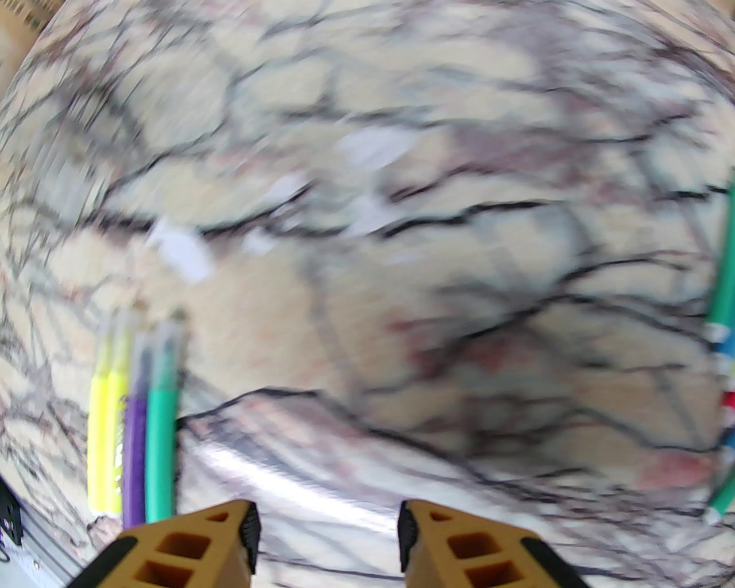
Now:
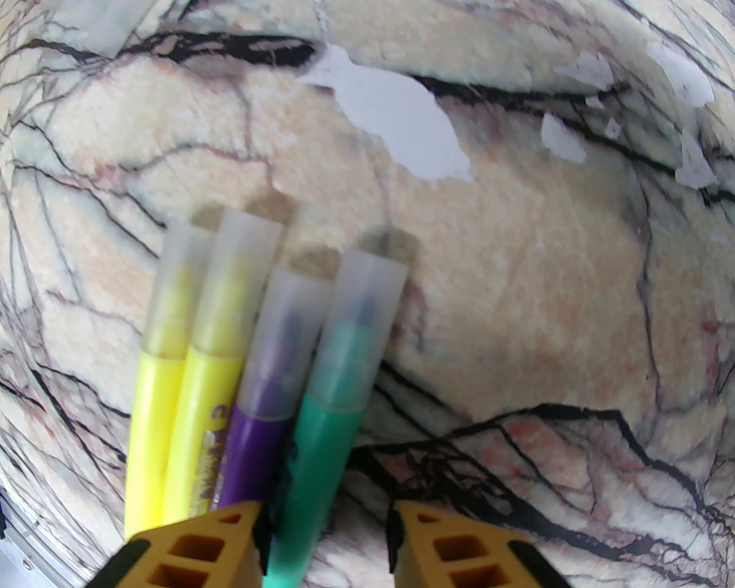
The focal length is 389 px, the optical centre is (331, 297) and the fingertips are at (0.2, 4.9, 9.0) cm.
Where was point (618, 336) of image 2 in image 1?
[303, 344]
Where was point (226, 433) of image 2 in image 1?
[126, 412]
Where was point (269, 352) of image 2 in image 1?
[136, 369]
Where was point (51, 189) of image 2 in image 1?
[52, 302]
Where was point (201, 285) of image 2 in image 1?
[113, 342]
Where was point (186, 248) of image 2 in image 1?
[109, 327]
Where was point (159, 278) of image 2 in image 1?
[98, 342]
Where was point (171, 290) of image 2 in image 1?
[103, 346]
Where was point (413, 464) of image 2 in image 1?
[208, 424]
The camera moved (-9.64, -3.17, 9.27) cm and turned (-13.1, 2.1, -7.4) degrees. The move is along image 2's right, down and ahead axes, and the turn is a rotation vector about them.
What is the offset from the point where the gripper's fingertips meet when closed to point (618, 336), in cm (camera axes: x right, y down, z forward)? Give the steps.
Same point in image 1: (303, 344)
Lens distortion: too large to triangulate
Depth ≈ 8.1 cm
Right of the camera ≈ 7.8 cm
Down from the camera ≈ 1.0 cm
Offset = (right, down, depth) - fingertips = (7.8, 1.0, 8.1) - (0.2, 4.9, 9.0) = (7.6, -3.9, -0.9) cm
Is that point where the fingertips would close? no
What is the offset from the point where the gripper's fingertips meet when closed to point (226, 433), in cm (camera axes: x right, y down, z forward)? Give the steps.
Same point in image 1: (126, 412)
Lens distortion: too large to triangulate
Depth ≈ 9.5 cm
Right of the camera ≈ -2.8 cm
Down from the camera ≈ 3.6 cm
Offset = (right, down, depth) - fingertips = (-2.8, 3.6, 9.5) - (0.2, 4.9, 9.0) = (-3.0, -1.3, 0.5) cm
Is that point where the fingertips would close? maybe
